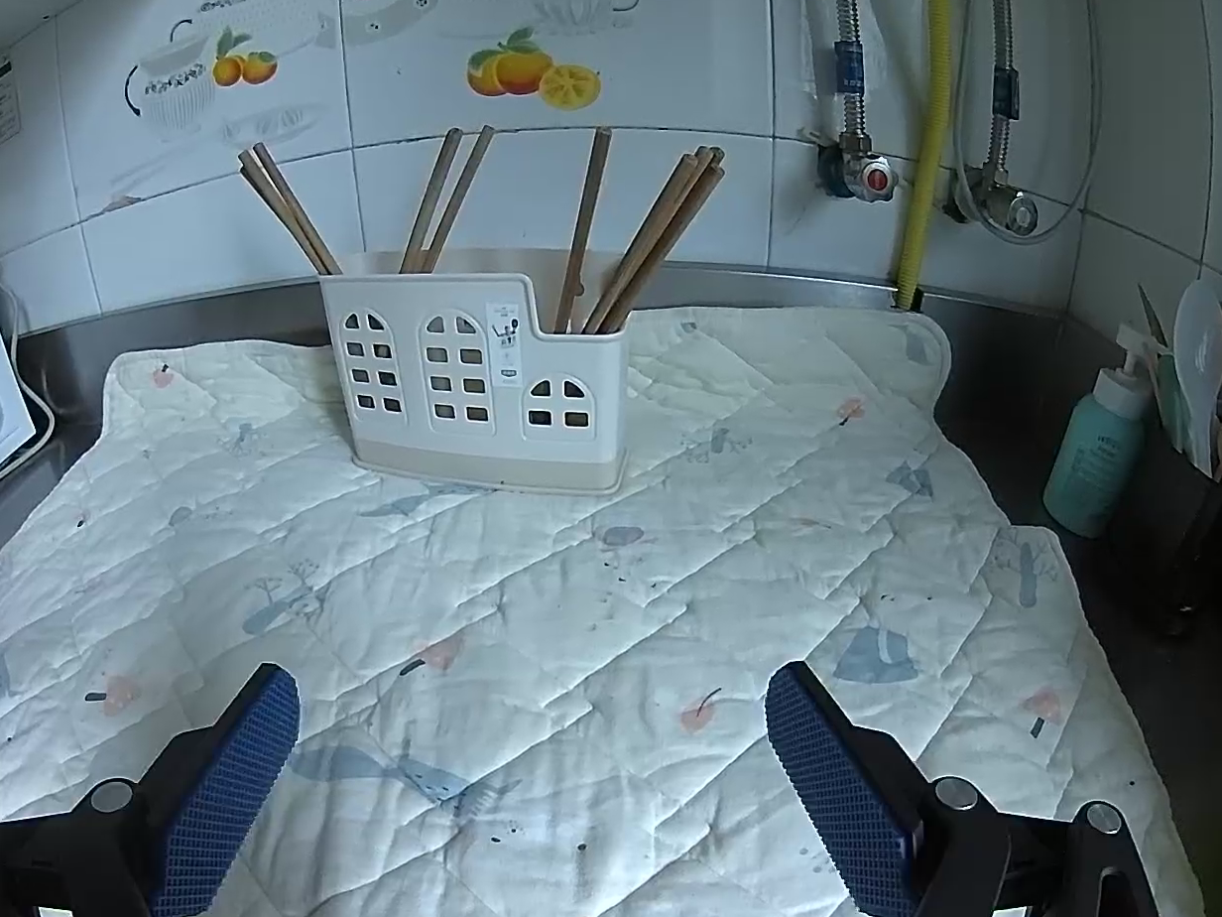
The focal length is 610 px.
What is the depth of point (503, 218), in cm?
44.5
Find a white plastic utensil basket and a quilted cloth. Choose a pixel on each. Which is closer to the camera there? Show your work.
White plastic utensil basket: at (455, 383), depth ≈ 36.5 cm
Quilted cloth: at (532, 871), depth ≈ 19.3 cm
Depths: 19.3 < 36.5
Closer: quilted cloth
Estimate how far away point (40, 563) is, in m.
0.350
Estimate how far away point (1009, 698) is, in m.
0.219
